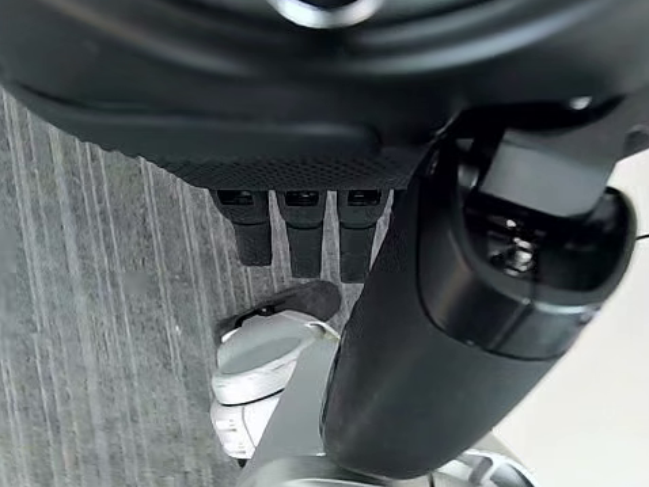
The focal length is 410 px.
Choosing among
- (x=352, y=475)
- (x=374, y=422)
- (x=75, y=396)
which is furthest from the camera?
(x=75, y=396)

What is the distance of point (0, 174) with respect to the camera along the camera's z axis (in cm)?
57.5

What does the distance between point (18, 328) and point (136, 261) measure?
7.07 inches

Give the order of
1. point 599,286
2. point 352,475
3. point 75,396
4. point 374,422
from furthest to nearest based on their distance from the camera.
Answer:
point 75,396
point 352,475
point 374,422
point 599,286

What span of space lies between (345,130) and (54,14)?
0.04 m

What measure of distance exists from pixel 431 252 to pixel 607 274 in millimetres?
26

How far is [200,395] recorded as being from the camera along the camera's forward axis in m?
0.57

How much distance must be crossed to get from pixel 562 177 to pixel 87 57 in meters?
0.07

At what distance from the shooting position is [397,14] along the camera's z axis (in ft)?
0.16

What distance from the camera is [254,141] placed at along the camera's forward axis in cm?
7.0

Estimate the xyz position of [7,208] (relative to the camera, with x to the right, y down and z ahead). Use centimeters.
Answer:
(-42.3, -4.6, 57.2)

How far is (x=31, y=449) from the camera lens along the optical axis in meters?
0.56

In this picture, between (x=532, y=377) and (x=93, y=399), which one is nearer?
(x=532, y=377)

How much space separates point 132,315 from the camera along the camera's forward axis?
0.57 meters

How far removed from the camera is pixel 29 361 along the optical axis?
565 mm

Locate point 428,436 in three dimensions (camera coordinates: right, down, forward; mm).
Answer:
(23, 42, 88)

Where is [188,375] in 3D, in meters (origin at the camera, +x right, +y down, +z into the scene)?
(-0.189, 0.183, 0.571)

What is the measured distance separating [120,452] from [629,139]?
673mm

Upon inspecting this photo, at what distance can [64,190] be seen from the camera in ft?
1.89

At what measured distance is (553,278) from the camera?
61 millimetres

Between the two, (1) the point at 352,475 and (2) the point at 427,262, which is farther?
(1) the point at 352,475

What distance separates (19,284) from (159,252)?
0.19 m

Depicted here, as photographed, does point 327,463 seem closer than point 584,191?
No
